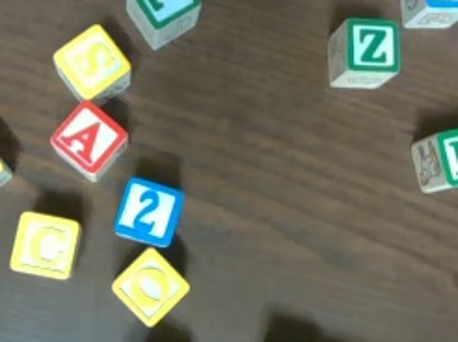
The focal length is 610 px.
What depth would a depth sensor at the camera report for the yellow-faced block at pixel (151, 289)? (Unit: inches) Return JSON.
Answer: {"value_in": 12.1}
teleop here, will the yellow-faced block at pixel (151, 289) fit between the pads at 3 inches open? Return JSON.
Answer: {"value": true}
